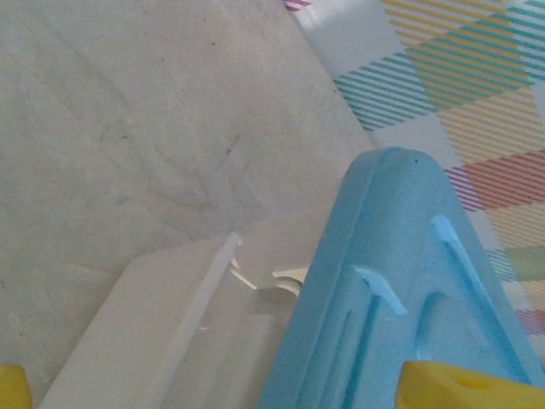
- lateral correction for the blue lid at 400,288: right
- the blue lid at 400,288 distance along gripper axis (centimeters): 3.8
